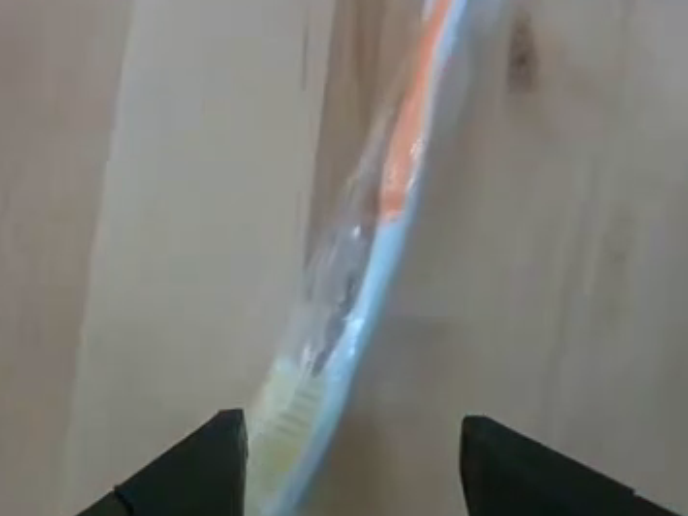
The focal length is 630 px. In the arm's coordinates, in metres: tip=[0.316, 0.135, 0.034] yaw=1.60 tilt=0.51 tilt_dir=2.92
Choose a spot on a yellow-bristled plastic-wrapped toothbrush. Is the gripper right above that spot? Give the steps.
Yellow-bristled plastic-wrapped toothbrush: pixel (295, 412)
Going straight down, the gripper lands at: (335, 438)
Offset right in the picture ~ -0.008 m
Offset up in the picture ~ 0.005 m
Picture right, in the arm's axes = (cos(yaw), sin(yaw)) = (cos(1.60), sin(1.60)) = (-0.029, 1.000)
Picture up, in the arm's axes = (-sin(yaw), cos(yaw)) = (-1.000, -0.029)
Move = offset right * picture right + offset up * picture up = -0.008 * (-0.029, 1.000) + 0.005 * (-1.000, -0.029) = (-0.005, -0.008) m
New position = tip + move = (0.316, 0.135) + (-0.005, -0.008) = (0.311, 0.127) m
Distance to move = sqrt((-0.005)**2 + (-0.008)**2) = 0.009 m
Lined up (within 0.02 m)? 0.009 < 0.02, so yes
